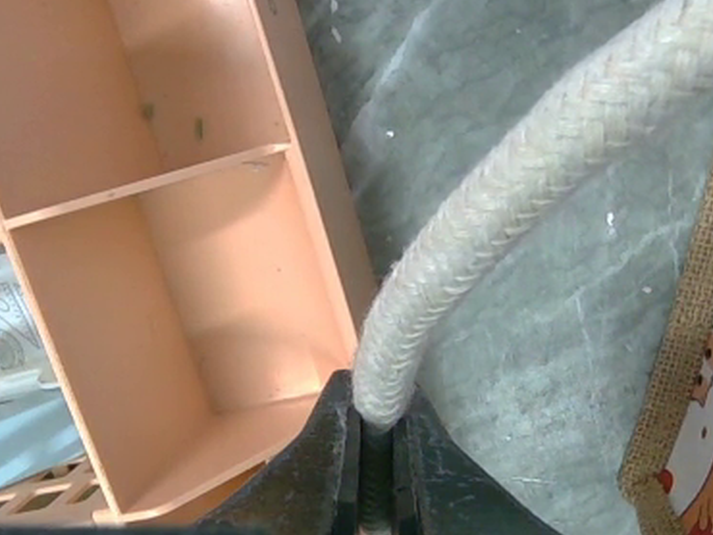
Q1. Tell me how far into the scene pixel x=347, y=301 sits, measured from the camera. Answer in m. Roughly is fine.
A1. Pixel x=347, y=301 sits about 0.22 m away.

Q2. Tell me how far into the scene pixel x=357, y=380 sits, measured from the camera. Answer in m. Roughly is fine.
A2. Pixel x=357, y=380 sits about 0.11 m away.

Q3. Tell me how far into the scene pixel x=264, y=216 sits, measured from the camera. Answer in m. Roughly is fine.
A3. Pixel x=264, y=216 sits about 0.23 m away.

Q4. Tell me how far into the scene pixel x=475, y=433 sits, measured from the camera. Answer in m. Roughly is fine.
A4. Pixel x=475, y=433 sits about 0.26 m away.

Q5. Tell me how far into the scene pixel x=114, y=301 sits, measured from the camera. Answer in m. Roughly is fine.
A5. Pixel x=114, y=301 sits about 0.22 m away.

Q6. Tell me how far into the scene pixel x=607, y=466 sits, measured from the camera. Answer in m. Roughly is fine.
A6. Pixel x=607, y=466 sits about 0.26 m away.

